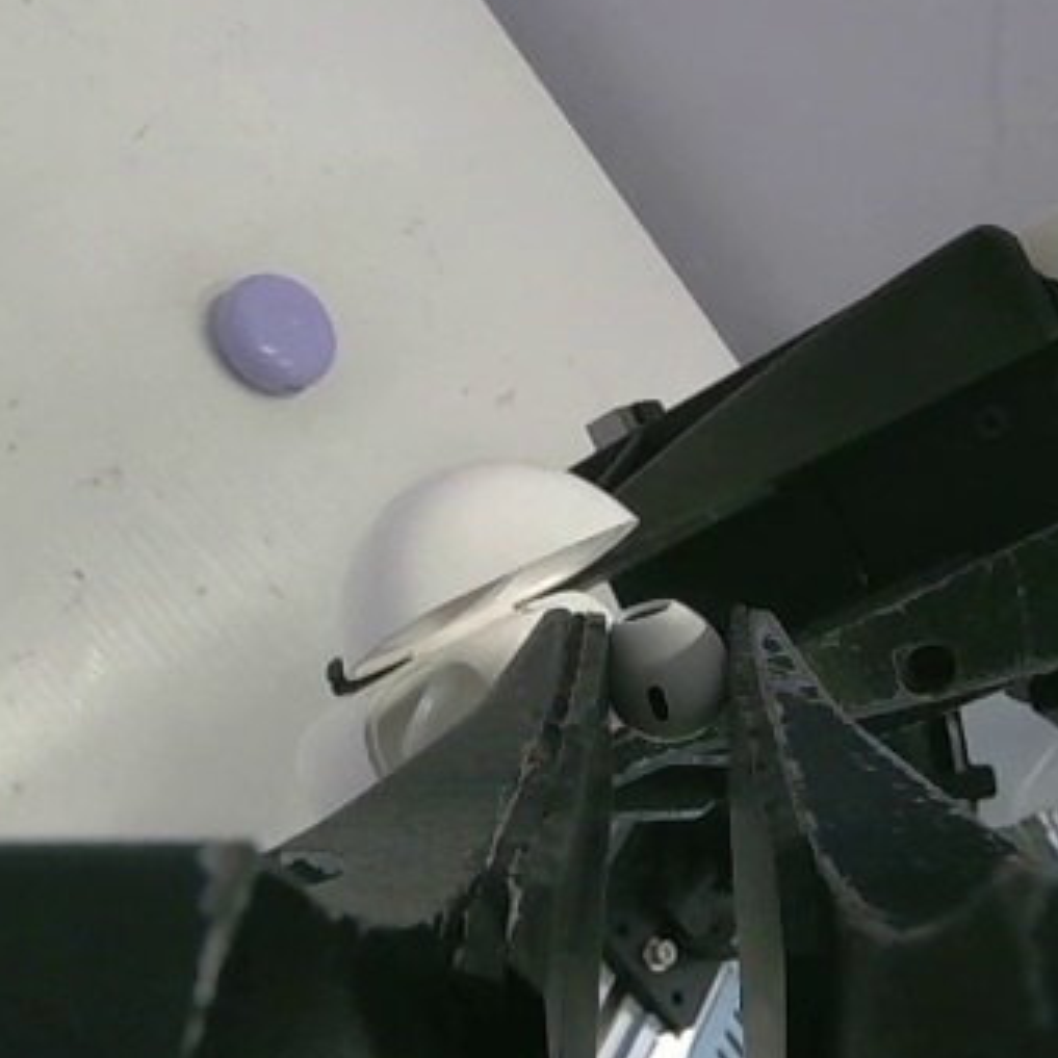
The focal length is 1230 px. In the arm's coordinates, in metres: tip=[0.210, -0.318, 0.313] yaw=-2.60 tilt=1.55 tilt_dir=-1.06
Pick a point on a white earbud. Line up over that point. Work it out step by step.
White earbud: pixel (672, 669)
Where the gripper would land: (670, 634)
Offset right in the image ≈ -0.003 m
Offset up in the image ≈ -0.007 m
Image right, in the arm's axes = (cos(yaw), sin(yaw)) = (cos(-2.60), sin(-2.60)) = (-0.857, -0.516)
Image up, in the arm's axes = (-sin(yaw), cos(yaw)) = (0.516, -0.857)
Move = offset right × image right + offset up × image up = -0.003 × (-0.857, -0.516) + (-0.007) × (0.516, -0.857) = (-0.001, 0.008) m
Goal = tip + move = (0.210, -0.318) + (-0.001, 0.008) = (0.209, -0.310) m
Distance to move = √((-0.001)² + 0.008²) = 0.008 m
Lined up before the move (within 0.02 m)? 0.008 < 0.02, so yes
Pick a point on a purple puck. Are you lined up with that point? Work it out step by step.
Purple puck: pixel (269, 326)
Where the gripper would land: (670, 634)
Offset right in the image ≈ 0.039 m (measured parallel to the ground, though from here the point appears left of the landing spot)
Offset up in the image ≈ 0.265 m
Image right, in the arm's axes = (cos(yaw), sin(yaw)) = (cos(-2.60), sin(-2.60)) = (-0.857, -0.516)
Image up, in the arm's axes = (-sin(yaw), cos(yaw)) = (0.516, -0.857)
Move = offset right × image right + offset up × image up = 0.039 × (-0.857, -0.516) + 0.265 × (0.516, -0.857) = (0.103, -0.247) m
Goal = tip + move = (0.210, -0.318) + (0.103, -0.247) = (0.313, -0.565) m
Distance to move = √(0.103² + (-0.247)²) = 0.268 m
Lined up (within 0.02 m)? 0.268 ≥ 0.02, so no
